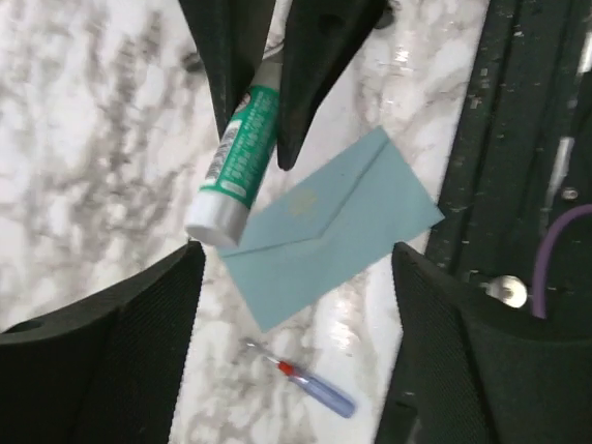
Prompt: Is the fingertip distance to the small blue-handled screwdriver seen at (x=320, y=389) shorter than 6 inches?
Response: No.

Prompt: How far apart sideways are the gripper tips and the glue stick seen at (x=216, y=216), and in what direction (inches)?
Response: Left 1.0 inches.

Prompt: sideways move needed to align with the teal paper envelope seen at (x=341, y=220) (inches)?
Response: Right 1.3 inches.

Prompt: Forward gap along the tool axis between gripper tips and the teal paper envelope seen at (x=341, y=220) (inches)?
Response: Approx. 6.5 inches.

